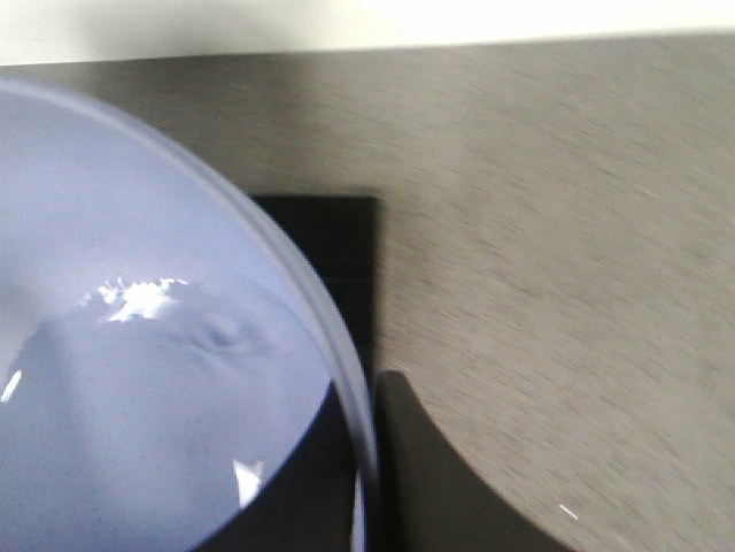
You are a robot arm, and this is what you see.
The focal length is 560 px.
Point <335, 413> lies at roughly 9.5 cm from the camera.
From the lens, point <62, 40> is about 40.7 cm away.
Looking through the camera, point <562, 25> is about 38.1 cm away.
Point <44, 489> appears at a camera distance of 15.8 cm.
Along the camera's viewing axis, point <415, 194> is 36.5 cm out.
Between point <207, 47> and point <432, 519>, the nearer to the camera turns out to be point <432, 519>.
